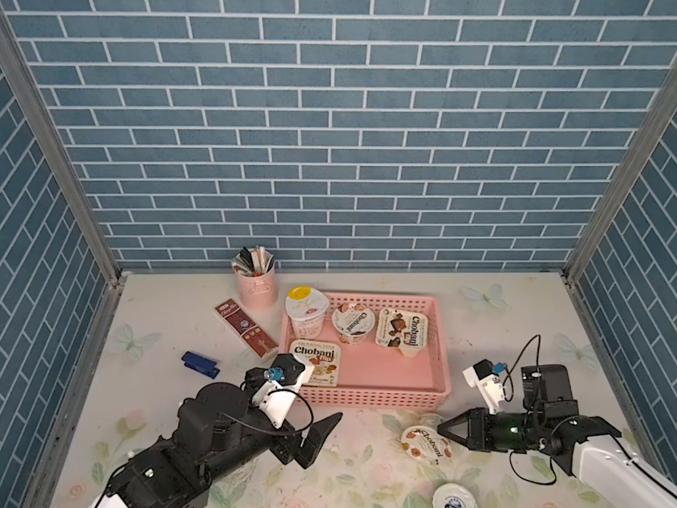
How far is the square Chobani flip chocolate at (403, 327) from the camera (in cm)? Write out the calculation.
Edge pixels: (376, 327), (430, 327)
True size: about 11.7 cm
Size in pixels = 430 - 376 = 54 px
Focal length: about 480 px
Distance = focal length * true size / size in pixels = 480 * 11.7 / 54 = 104.0 cm
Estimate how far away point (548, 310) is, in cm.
117.7
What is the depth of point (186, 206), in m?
1.12
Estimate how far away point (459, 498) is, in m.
0.81
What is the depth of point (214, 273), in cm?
124.6
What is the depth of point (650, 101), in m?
0.94
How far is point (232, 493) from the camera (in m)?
0.88
